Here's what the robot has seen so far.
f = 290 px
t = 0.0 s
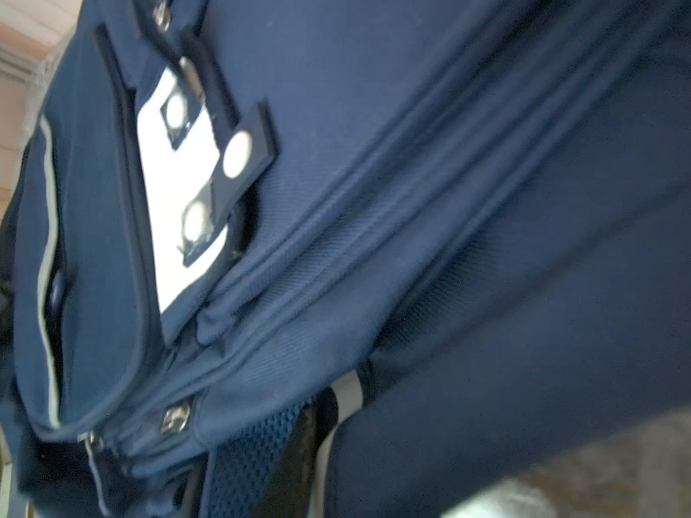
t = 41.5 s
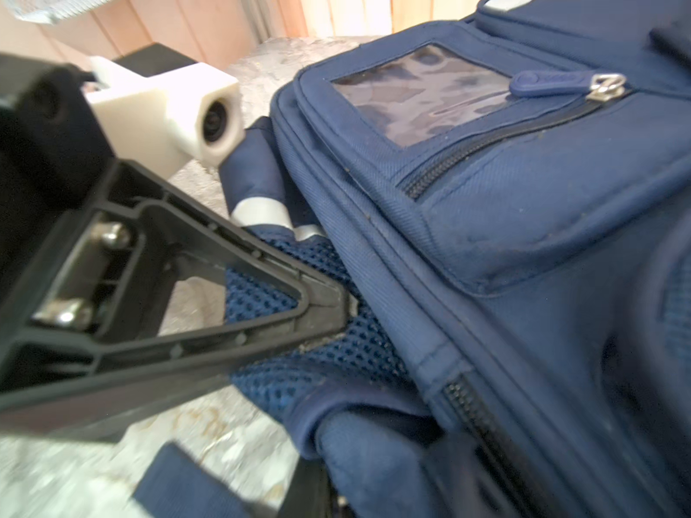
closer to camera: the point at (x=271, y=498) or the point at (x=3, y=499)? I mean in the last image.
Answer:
The point at (x=271, y=498) is closer to the camera.
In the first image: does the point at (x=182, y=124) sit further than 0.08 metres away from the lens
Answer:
Yes
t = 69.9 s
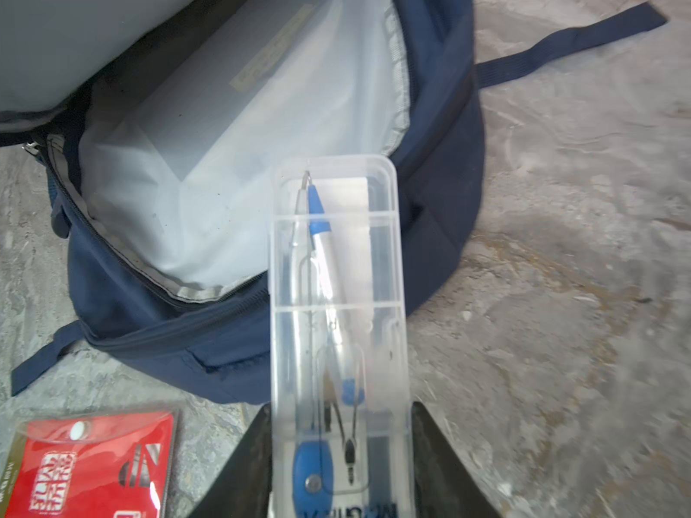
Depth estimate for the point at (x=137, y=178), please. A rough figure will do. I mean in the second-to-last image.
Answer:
Roughly 0.08 metres.
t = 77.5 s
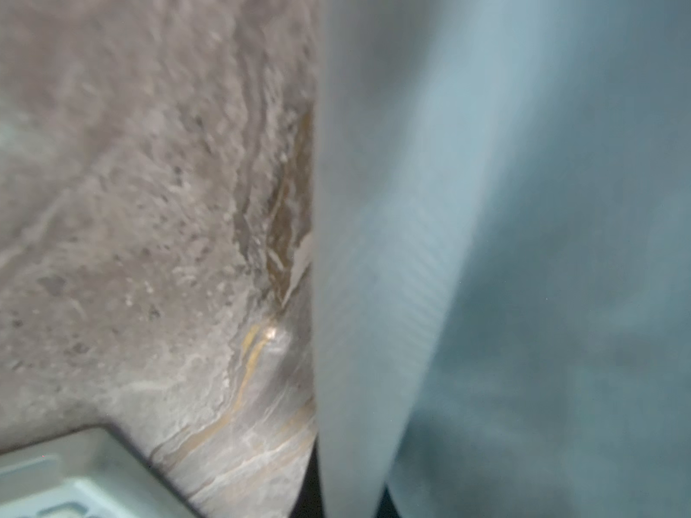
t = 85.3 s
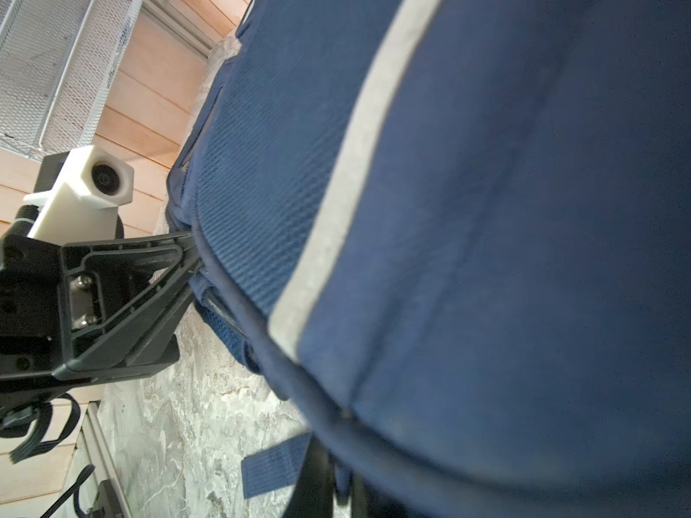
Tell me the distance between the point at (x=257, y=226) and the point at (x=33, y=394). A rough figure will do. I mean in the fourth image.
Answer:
The distance is about 0.08 metres.
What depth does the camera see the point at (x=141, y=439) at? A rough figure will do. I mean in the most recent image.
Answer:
It's 0.37 metres away.
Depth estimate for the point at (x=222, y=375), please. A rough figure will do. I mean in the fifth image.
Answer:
Approximately 0.29 metres.
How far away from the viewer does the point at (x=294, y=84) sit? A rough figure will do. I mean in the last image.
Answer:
Close to 0.07 metres.
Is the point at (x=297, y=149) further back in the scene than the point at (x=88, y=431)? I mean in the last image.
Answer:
No
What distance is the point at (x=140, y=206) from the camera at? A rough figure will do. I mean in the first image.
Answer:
That's 0.13 metres.
